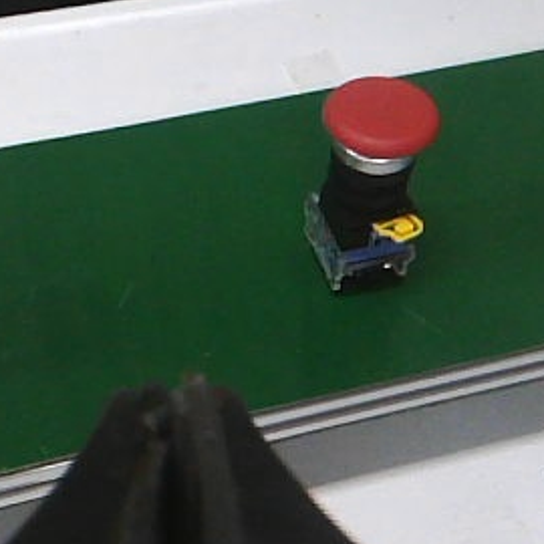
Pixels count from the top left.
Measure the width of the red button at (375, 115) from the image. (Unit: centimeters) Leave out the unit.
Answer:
4
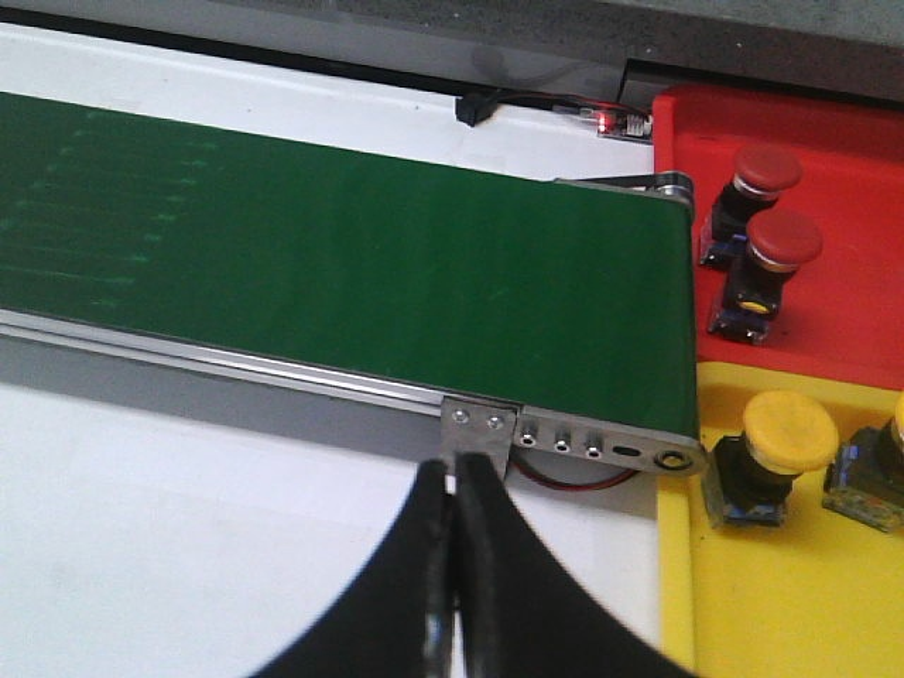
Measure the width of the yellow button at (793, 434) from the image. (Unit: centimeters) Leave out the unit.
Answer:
4
